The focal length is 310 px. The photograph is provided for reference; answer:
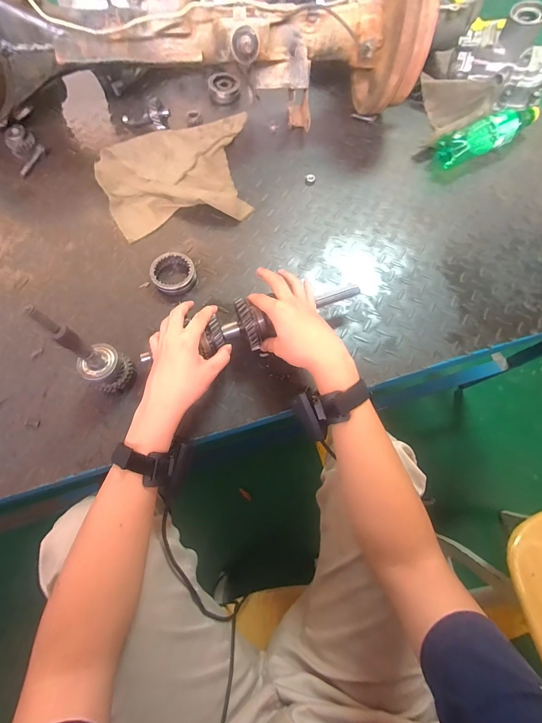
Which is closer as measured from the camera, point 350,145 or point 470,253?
point 470,253

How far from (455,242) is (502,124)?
0.267 meters

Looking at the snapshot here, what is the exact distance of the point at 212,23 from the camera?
523mm

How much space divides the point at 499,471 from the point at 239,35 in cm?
148.8

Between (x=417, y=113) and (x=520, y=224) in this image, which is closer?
(x=520, y=224)

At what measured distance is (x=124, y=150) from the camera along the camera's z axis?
0.600 meters

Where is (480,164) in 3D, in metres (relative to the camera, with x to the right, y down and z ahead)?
(0.435, -0.408, 0.645)

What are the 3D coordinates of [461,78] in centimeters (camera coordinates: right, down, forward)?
(40.5, -60.2, 66.2)

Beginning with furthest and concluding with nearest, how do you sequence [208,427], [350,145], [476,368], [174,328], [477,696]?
1. [476,368]
2. [350,145]
3. [208,427]
4. [174,328]
5. [477,696]

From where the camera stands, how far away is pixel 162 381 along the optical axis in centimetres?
36.2

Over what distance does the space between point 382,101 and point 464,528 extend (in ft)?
4.768

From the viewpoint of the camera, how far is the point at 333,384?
14.35 inches

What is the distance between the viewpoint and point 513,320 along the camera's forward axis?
51.6 centimetres

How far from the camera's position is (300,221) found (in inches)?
22.58

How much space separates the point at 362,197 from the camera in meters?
0.604

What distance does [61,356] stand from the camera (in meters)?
0.466

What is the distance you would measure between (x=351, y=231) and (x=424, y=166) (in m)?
0.247

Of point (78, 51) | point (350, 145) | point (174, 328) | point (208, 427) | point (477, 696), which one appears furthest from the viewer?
point (350, 145)

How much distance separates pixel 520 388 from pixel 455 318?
38.25 inches

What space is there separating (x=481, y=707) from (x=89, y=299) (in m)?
0.634

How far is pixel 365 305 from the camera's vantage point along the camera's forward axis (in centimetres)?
51.5

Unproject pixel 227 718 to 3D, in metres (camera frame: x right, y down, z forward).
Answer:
(-0.055, 0.448, 0.391)

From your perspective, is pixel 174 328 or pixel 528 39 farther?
pixel 528 39
